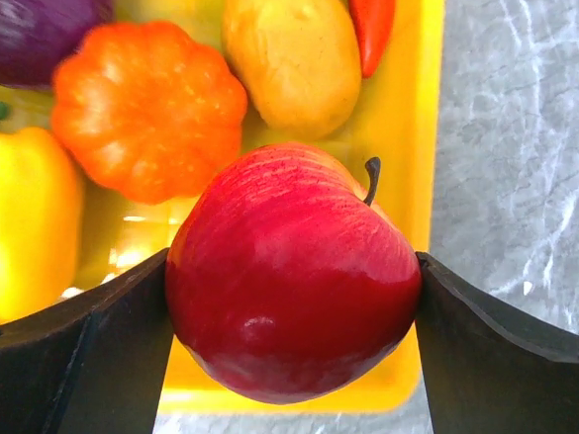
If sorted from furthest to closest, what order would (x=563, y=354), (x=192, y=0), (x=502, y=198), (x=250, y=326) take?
(x=502, y=198) → (x=192, y=0) → (x=250, y=326) → (x=563, y=354)

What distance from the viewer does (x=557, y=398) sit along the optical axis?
0.058 m

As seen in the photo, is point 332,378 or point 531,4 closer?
point 332,378

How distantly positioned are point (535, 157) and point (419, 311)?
19.5 cm

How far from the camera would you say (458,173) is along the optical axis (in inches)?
10.35

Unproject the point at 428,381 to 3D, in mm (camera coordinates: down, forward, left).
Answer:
(49, 126, -41)

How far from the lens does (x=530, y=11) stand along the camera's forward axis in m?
0.271

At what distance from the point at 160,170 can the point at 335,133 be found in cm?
10.6

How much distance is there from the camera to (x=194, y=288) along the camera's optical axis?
110 millimetres

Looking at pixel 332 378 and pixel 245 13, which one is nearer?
pixel 332 378

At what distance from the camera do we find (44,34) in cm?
18.5

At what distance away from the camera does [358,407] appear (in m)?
0.189

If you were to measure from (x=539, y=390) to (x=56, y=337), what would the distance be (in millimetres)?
80

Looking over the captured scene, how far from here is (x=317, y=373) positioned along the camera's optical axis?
108 mm

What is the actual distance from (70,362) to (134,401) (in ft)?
0.110

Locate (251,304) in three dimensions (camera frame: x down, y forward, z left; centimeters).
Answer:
(2.1, 10.3, 0.9)

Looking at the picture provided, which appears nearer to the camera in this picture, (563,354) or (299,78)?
(563,354)

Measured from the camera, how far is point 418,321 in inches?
5.38

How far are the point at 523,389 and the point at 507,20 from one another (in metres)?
0.276

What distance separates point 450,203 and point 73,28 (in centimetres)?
22.1

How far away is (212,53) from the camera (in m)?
0.189

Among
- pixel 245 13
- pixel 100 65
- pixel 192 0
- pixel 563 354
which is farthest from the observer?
pixel 192 0

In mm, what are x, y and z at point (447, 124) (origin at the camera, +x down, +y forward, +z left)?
(-58, 263, -100)
